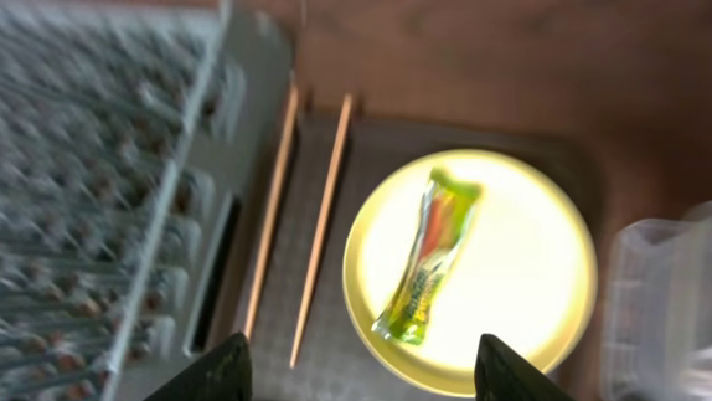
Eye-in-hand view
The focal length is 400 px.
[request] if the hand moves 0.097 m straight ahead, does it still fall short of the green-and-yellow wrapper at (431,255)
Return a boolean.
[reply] true
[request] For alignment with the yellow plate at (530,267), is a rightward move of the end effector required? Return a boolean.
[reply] true
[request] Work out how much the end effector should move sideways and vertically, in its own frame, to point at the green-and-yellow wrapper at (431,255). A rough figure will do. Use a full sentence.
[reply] It's 0.06 m right and 0.09 m down in the gripper's frame.
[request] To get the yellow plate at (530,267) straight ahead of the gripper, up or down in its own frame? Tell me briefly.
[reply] Shift down.
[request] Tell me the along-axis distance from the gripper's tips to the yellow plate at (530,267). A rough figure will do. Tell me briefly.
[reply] 0.19 m forward.
